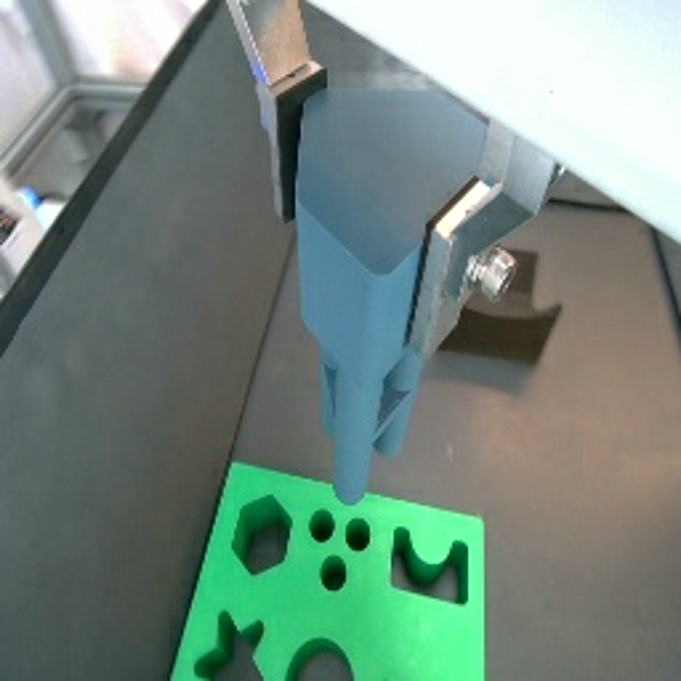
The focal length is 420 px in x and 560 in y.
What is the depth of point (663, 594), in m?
0.369
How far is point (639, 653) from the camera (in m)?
0.350
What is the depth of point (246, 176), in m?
0.552
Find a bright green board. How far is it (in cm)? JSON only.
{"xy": [450, 629], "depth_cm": 32.0}
